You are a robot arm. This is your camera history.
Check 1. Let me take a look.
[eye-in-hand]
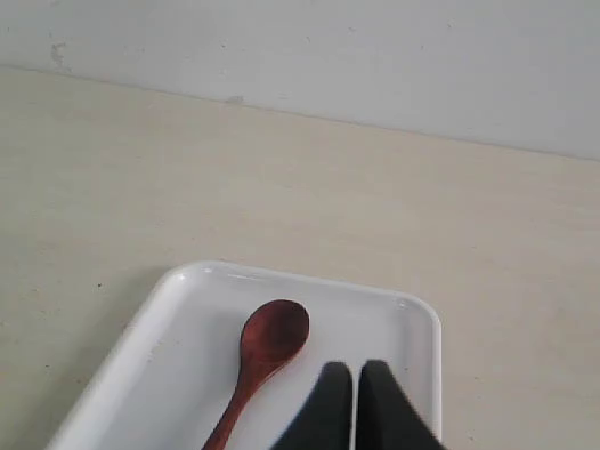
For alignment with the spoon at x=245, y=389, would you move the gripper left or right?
left
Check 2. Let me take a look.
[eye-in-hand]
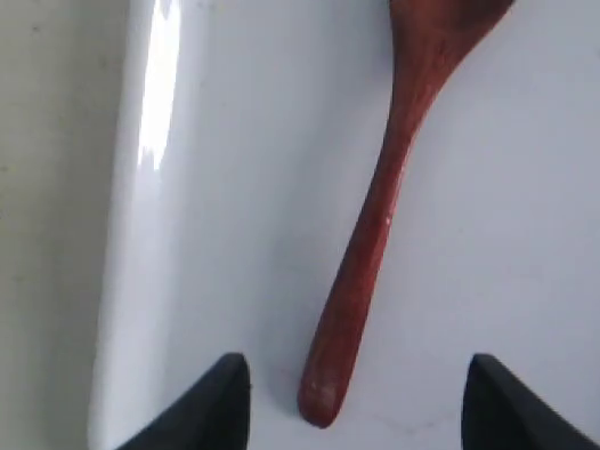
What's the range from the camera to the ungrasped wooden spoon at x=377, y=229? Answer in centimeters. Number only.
18
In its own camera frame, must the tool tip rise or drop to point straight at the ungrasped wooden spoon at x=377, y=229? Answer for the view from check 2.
up
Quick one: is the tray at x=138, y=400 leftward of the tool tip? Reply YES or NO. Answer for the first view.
YES
